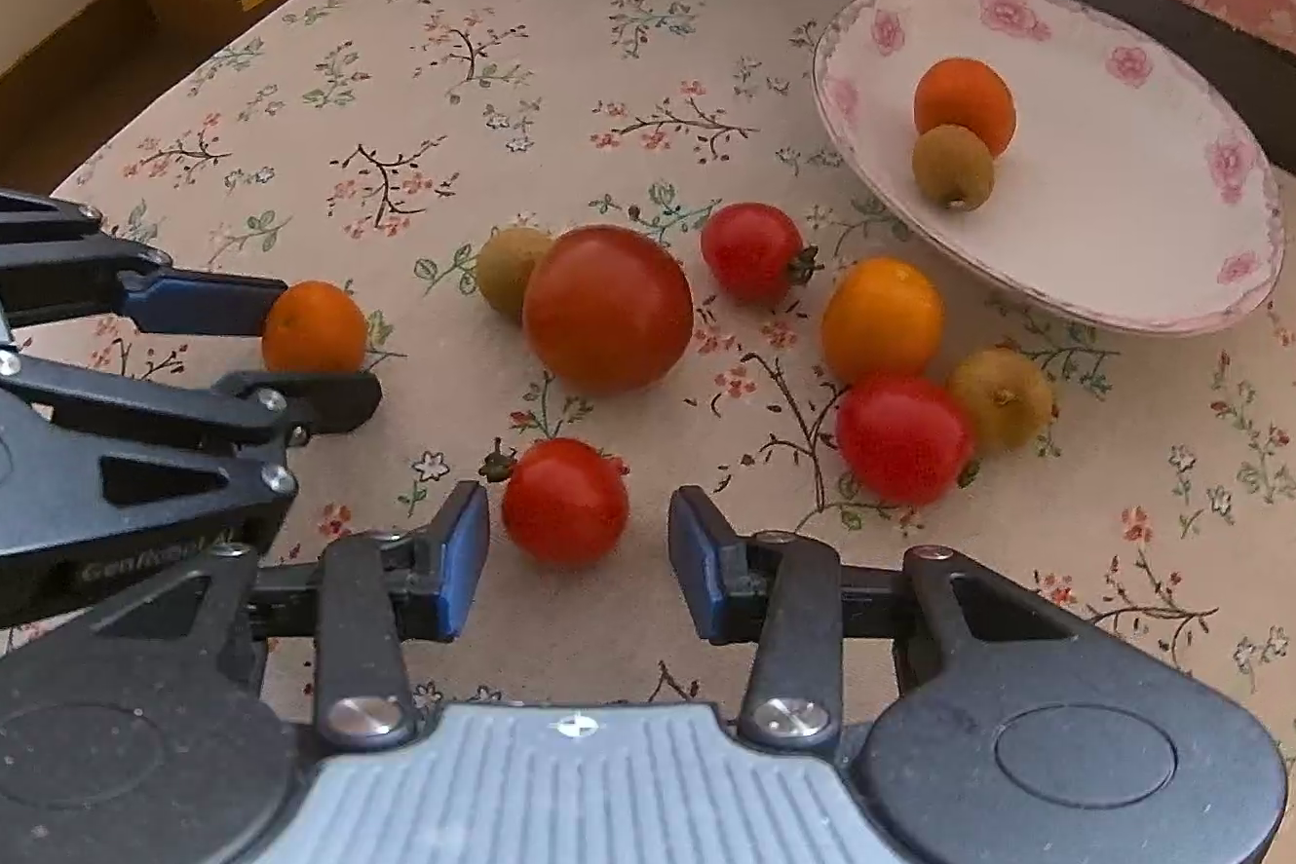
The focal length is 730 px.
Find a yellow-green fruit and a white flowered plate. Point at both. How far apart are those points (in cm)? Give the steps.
Yellow-green fruit: pixel (501, 274), depth ≈ 20.3 cm
White flowered plate: pixel (1129, 212), depth ≈ 19.6 cm
Gap across the image ≈ 21.5 cm
Depth gap = 20.3 − 19.6 = 0.7 cm
Total distance = √(gap across the image² + depth gap²) = √(21.5² + 0.7²) = 21.5 cm
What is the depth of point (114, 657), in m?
0.057
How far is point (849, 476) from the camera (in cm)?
17.2
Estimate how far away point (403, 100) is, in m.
0.287
